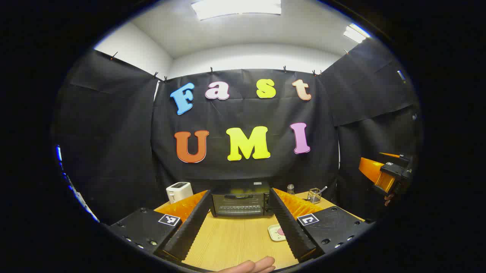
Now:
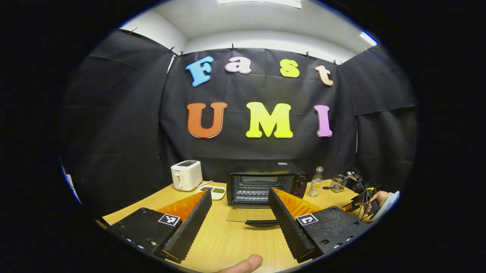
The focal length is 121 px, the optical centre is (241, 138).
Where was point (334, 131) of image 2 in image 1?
[313, 146]
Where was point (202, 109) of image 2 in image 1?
[187, 137]
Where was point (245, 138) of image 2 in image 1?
[226, 161]
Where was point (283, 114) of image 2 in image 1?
[260, 137]
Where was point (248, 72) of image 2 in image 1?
[226, 98]
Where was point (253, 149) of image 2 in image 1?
[235, 170]
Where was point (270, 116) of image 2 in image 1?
[248, 140]
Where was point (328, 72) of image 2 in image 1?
[306, 85]
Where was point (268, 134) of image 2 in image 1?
[247, 156]
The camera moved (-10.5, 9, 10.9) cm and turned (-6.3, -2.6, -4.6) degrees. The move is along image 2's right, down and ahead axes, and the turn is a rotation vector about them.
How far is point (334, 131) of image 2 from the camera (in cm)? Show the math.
Match in image 1: (313, 146)
Lens distortion: too large to triangulate
Depth ≈ 77.3 cm
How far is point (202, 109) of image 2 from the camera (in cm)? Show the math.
Match in image 1: (187, 137)
Lens distortion: too large to triangulate
Depth ≈ 82.6 cm
